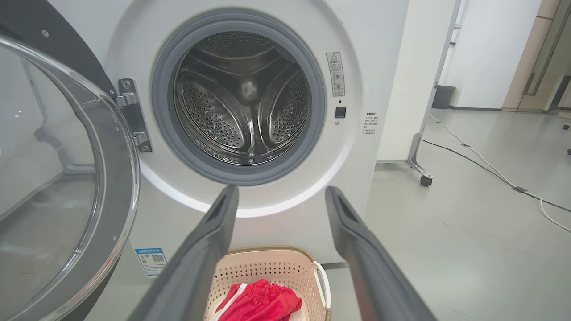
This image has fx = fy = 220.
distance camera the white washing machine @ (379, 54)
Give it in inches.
14.4
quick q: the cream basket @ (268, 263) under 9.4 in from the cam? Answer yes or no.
no
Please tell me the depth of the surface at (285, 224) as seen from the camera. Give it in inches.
21.2
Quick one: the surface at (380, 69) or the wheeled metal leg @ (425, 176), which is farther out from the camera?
wheeled metal leg @ (425, 176)
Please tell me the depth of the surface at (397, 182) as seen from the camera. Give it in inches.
46.0
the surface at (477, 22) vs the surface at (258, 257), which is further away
surface at (477, 22)
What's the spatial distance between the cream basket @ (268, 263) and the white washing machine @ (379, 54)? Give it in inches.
19.8
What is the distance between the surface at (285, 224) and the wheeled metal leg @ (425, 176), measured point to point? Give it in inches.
37.2
